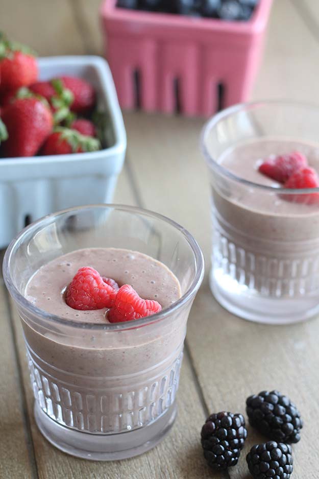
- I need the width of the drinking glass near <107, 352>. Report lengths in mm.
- 69 mm.
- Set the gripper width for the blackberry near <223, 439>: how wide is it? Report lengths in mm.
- 19 mm.
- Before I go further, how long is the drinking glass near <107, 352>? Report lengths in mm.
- 109 mm.
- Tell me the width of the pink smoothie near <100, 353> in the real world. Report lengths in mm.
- 66 mm.
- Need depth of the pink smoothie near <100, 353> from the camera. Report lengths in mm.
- 426 mm.
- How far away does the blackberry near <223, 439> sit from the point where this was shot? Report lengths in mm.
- 456 mm.
